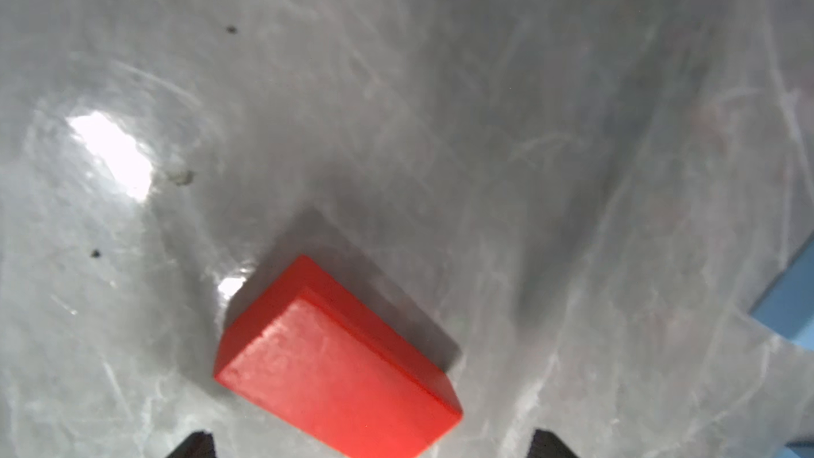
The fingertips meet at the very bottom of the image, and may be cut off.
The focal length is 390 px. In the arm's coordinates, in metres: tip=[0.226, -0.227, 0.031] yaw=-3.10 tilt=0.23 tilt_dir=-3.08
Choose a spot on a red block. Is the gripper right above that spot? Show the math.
Red block: pixel (311, 355)
Where the gripper would land: (375, 426)
Offset right in the image ≈ -0.014 m
Offset up in the image ≈ 0.025 m
Image right, in the arm's axes = (cos(yaw), sin(yaw)) = (cos(-3.10), sin(-3.10)) = (-0.999, -0.042)
Image up, in the arm's axes = (-sin(yaw), cos(yaw)) = (0.042, -0.999)
Move = offset right × image right + offset up × image up = -0.014 × (-0.999, -0.042) + 0.025 × (0.042, -0.999) = (0.015, -0.024) m
New position = tip + move = (0.226, -0.227) + (0.015, -0.024) = (0.241, -0.251) m
Distance to move = √(0.015² + (-0.024)²) = 0.028 m
Lined up (within 0.02 m)? 0.028 ≥ 0.02, so no
